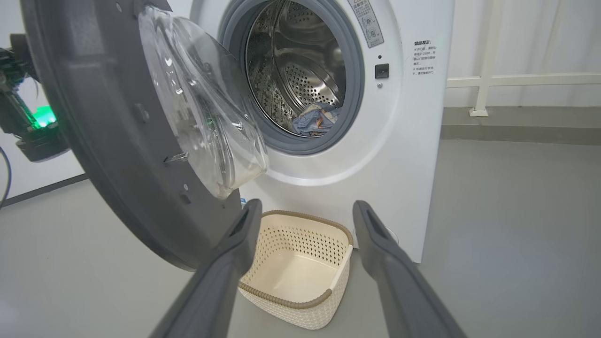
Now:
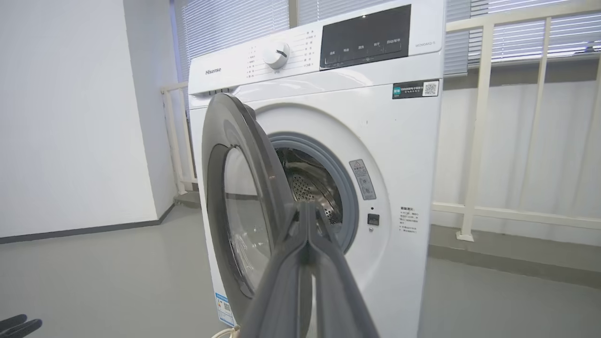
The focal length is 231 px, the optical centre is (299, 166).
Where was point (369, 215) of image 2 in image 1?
[376, 66]
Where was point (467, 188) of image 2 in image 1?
[485, 56]
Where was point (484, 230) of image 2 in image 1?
[499, 105]
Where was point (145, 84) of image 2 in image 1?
out of view
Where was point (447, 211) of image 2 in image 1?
[461, 86]
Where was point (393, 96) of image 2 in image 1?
out of view
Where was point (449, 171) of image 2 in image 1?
[464, 39]
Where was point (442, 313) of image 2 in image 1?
[454, 184]
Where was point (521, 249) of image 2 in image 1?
[539, 118]
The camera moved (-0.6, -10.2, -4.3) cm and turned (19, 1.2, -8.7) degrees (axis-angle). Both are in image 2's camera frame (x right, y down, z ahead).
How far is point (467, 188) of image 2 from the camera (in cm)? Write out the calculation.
Same point in image 1: (485, 56)
Lens distortion: too large to triangulate
Depth by eye ≈ 95.0 cm
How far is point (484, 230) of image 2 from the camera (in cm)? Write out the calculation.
Same point in image 1: (499, 105)
Lens distortion: too large to triangulate
Depth by eye ≈ 104.3 cm
